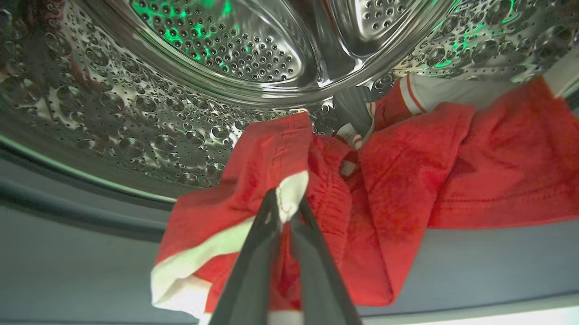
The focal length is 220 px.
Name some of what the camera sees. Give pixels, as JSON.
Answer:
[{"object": "perforated steel drum", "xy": [226, 49]}, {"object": "clothes", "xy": [406, 171]}, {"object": "grey gasket", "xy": [68, 253]}]

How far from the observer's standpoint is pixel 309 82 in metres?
0.332

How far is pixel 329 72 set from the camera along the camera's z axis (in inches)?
12.50
